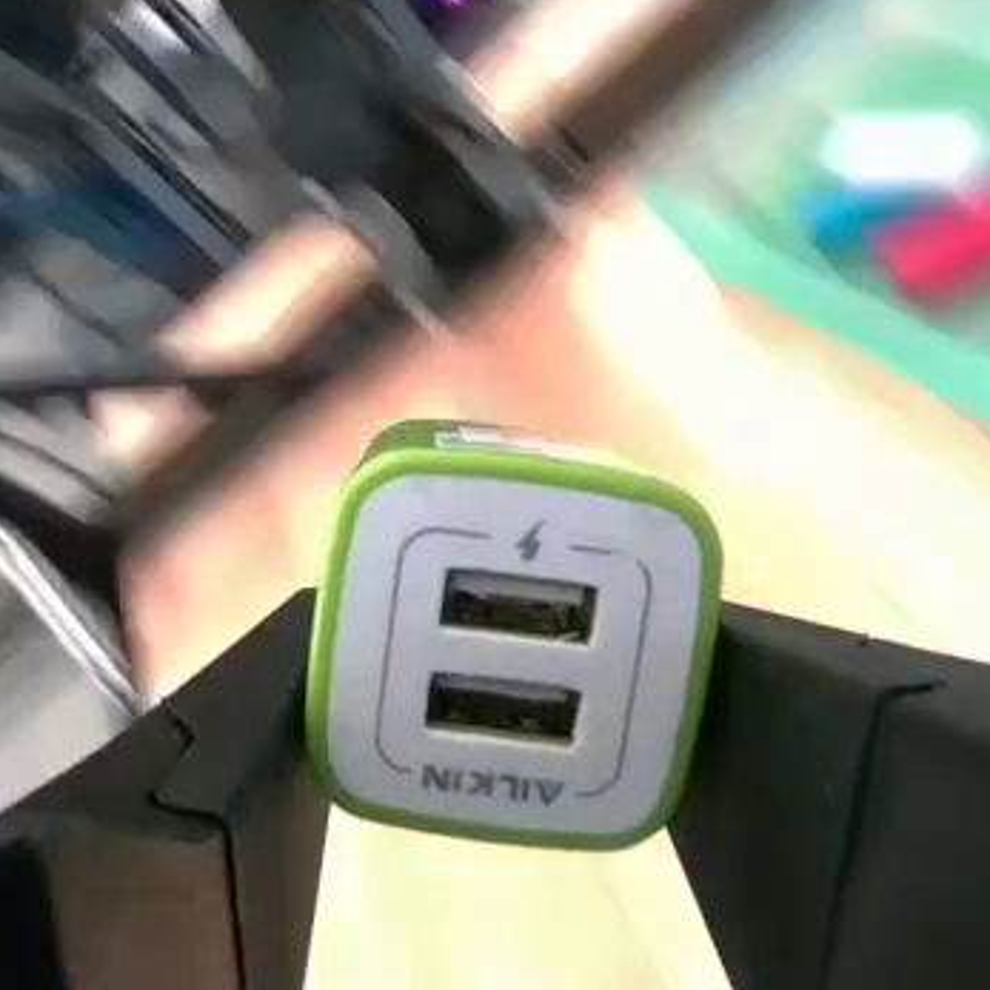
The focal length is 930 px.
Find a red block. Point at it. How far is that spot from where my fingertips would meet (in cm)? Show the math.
Where the fingertips would meet: pixel (491, 631), depth ≈ 10.9 cm
Red block: pixel (965, 243), depth ≈ 41.7 cm
Forward = object depth - fingertip depth = 41.7 - 10.9 = 30.8 cm
Right of the fingertips ≈ 24.5 cm
Down from the fingertips ≈ -12.2 cm
Distance = sqrt(forward^2 + right^2 + down^2) = sqrt(30.8^2 + 24.5^2 + (-12.2)^2) = 41.2 cm
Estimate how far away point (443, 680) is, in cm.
7.4
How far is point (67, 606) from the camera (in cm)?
64.0
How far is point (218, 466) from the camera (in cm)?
68.0
